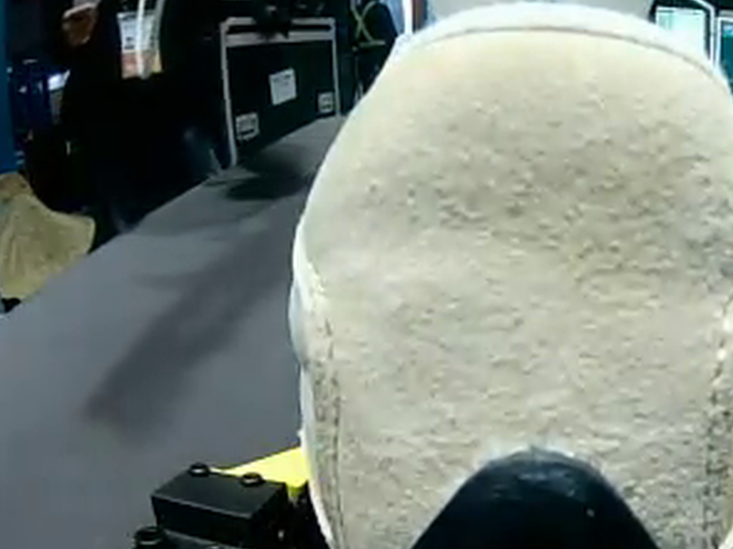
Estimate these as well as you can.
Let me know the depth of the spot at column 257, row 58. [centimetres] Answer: 208.9 centimetres
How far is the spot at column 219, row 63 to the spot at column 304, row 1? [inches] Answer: 29.4 inches
